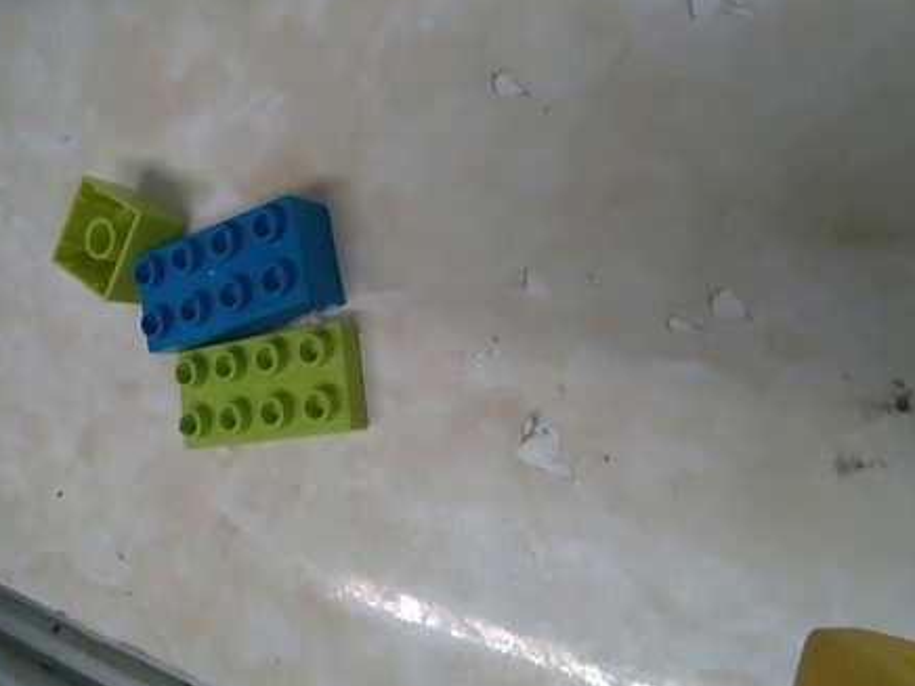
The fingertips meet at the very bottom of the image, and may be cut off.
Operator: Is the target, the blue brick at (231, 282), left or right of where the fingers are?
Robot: Left.
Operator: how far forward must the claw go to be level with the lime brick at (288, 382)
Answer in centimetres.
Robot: 14.7 cm.
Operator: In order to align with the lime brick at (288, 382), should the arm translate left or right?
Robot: Left.
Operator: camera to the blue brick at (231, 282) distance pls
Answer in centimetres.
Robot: 23.7 cm.
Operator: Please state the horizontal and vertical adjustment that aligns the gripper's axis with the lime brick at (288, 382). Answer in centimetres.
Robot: Left by 2.8 cm, down by 3.9 cm.
